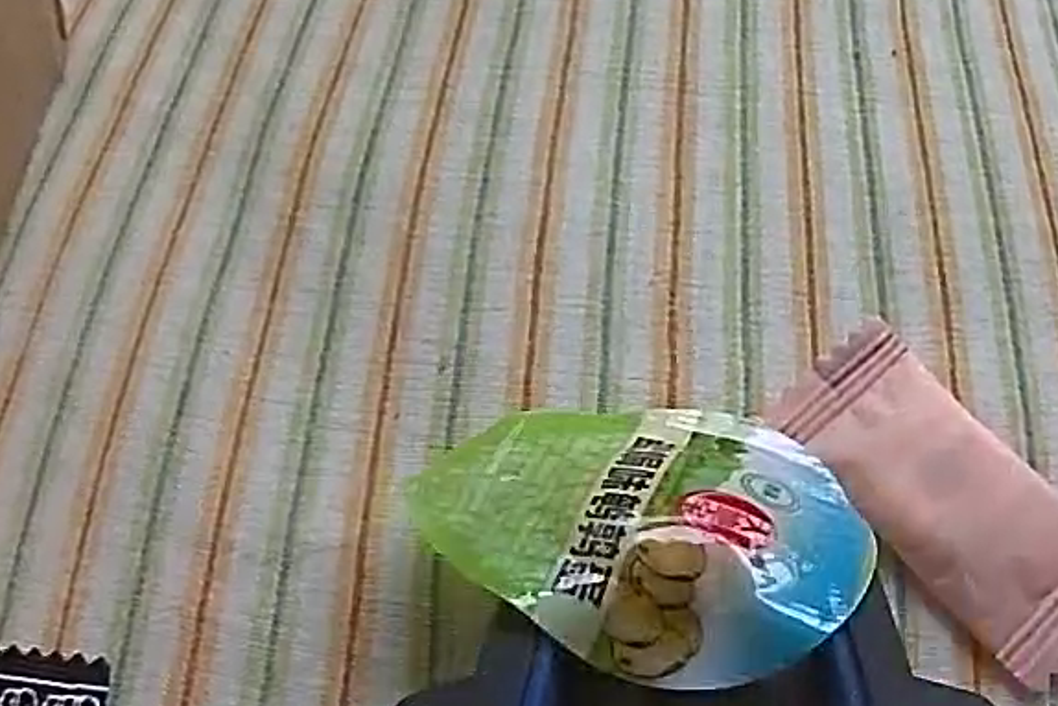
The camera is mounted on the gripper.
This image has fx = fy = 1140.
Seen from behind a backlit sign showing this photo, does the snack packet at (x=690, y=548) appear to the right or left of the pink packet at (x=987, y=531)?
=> Right
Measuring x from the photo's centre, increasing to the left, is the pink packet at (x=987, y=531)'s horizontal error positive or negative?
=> Negative
